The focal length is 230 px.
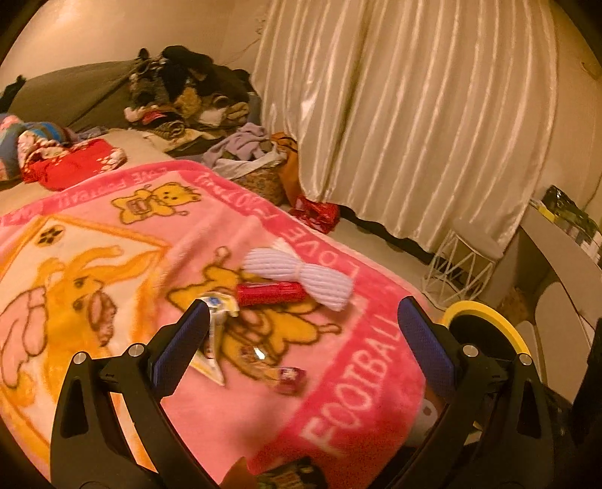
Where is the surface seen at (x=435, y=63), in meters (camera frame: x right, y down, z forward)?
(0.774, -1.019, 0.873)

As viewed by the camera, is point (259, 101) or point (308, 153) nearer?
point (308, 153)

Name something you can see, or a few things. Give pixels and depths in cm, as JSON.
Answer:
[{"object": "crumpled white-and-yellow wrapper", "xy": [216, 339], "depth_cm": 22.6}, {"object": "red cylindrical wrapper", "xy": [269, 293], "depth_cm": 28.2}, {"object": "small pink-red candy wrapper", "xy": [290, 378], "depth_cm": 18.9}]

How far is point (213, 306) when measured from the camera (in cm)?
23.9

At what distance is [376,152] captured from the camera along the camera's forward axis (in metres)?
1.327

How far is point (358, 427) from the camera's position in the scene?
0.177 m

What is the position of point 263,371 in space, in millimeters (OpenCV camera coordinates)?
(-38, 134, 203)

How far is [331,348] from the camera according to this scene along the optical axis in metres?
0.262

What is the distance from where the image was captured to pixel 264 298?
0.921 ft

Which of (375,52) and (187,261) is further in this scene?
(375,52)

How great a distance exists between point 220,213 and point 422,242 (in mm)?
1317

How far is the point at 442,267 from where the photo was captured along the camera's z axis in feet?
4.374

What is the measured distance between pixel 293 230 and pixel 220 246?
14.5 cm

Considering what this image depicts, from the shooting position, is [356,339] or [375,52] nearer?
[356,339]

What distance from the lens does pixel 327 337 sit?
0.275 m

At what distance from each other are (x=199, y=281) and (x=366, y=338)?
243 mm

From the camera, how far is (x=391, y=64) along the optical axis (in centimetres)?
102.9

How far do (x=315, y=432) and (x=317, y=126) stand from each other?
150.7 centimetres
